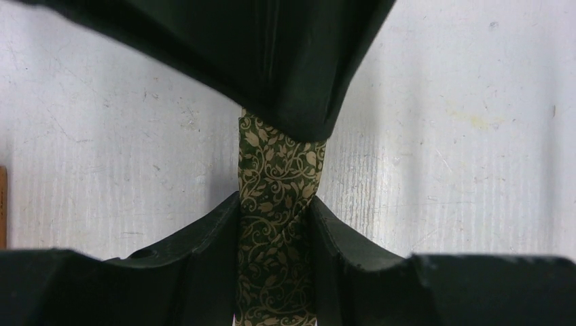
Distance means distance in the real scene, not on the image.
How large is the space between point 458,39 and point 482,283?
165 mm

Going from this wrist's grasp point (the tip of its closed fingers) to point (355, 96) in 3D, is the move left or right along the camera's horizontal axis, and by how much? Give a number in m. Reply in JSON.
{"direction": "right", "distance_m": 0.042}

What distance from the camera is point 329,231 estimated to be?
0.308ft

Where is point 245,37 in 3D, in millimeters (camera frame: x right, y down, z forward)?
(-9, -29, 66)

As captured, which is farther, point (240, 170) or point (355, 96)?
point (355, 96)

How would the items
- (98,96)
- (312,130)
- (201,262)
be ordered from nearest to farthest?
(201,262) < (312,130) < (98,96)

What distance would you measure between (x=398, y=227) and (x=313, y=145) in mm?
70

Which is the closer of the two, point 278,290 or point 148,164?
point 278,290

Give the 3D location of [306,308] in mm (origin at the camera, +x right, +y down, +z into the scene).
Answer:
(9, 64, 132)

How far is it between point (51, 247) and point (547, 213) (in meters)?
0.270

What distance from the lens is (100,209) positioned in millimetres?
150

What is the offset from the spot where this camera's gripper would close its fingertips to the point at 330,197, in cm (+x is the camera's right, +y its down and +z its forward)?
(2.8, 0.0, 0.6)

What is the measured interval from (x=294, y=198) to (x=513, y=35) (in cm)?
15.0

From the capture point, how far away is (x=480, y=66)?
0.515 ft

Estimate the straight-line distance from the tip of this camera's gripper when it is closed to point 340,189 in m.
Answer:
0.035

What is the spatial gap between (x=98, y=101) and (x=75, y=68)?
20 millimetres

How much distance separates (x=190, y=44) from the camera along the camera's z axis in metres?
0.063

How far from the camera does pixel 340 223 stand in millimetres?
101

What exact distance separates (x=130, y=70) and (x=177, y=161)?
0.052 metres

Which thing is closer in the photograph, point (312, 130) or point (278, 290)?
point (312, 130)

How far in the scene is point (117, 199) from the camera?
150 millimetres

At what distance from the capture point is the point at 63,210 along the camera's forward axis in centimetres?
14.9

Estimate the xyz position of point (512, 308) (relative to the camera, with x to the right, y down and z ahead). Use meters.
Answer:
(0.023, 0.014, 0.029)

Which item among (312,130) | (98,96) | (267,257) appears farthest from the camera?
(98,96)

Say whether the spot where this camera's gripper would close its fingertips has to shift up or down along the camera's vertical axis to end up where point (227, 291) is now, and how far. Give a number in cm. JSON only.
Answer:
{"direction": "down", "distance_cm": 2.7}

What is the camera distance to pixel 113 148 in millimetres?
149

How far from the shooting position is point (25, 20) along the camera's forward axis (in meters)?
0.145
